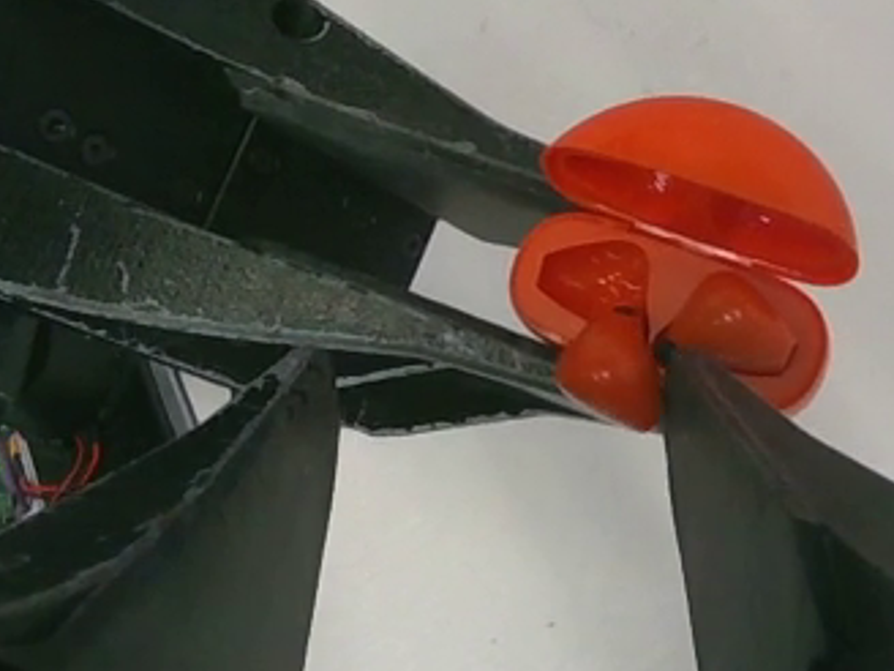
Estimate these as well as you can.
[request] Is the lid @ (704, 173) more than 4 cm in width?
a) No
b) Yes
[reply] a) No
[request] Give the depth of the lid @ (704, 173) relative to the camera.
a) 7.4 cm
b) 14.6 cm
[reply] b) 14.6 cm
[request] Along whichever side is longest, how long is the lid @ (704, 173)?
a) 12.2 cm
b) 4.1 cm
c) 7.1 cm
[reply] b) 4.1 cm
